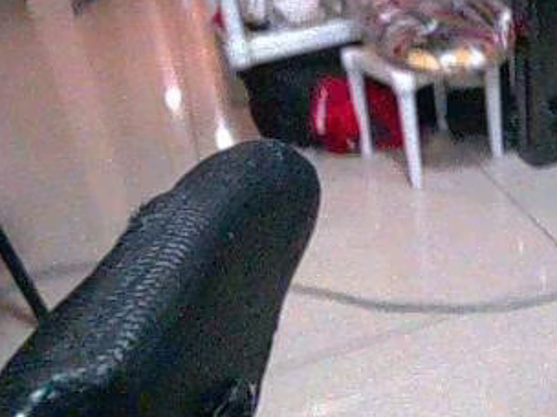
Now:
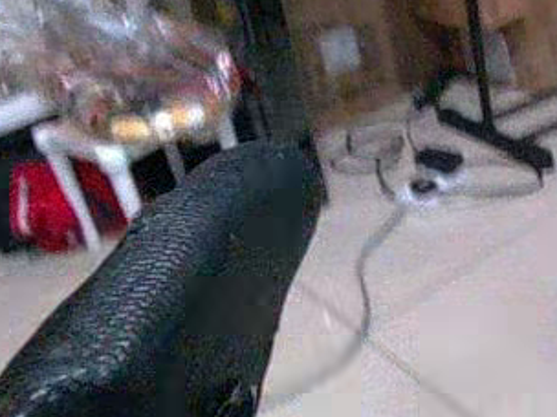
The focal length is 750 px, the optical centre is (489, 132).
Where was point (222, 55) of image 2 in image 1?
[505, 11]
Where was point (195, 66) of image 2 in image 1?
[482, 17]
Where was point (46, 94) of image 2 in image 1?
[361, 21]
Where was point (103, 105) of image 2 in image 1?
[407, 37]
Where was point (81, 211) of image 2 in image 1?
[363, 124]
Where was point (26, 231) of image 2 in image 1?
[321, 131]
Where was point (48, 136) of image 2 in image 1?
[353, 56]
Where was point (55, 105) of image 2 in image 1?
[365, 31]
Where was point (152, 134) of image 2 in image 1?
[440, 68]
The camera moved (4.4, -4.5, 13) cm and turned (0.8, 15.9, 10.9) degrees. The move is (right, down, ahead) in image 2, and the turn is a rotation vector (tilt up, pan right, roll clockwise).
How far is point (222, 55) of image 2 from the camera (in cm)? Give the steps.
In image 1: (505, 11)
Lens distortion: small
With the camera's turn undone = (505, 11) rotated by (-0.8, -15.9, -10.9) degrees = (271, 37)
Parallax in x = 271 − 222 = 49 px
Pixels from centre = 271 − 489 = -218 px
Depth = (focal length × move right − pixels from centre × move ahead) / parallax = (750 × 4.4 − (-218) × 13) / 49 = (3300 − (-2834)) / 49 = 6134 / 49 = 125.2 cm
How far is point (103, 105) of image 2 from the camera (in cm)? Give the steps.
In image 1: (407, 37)
Lens distortion: small
With the camera's turn undone = (407, 37) rotated by (-0.8, -15.9, -10.9) degrees = (168, 80)
Parallax in x = 168 − 103 = 65 px
Pixels from centre = 168 − 489 = -321 px
Depth = (focal length × move right − pixels from centre × move ahead) / parallax = (750 × 4.4 − (-321) × 13) / 65 = (3300 − (-4173)) / 65 = 7473 / 65 = 115.0 cm
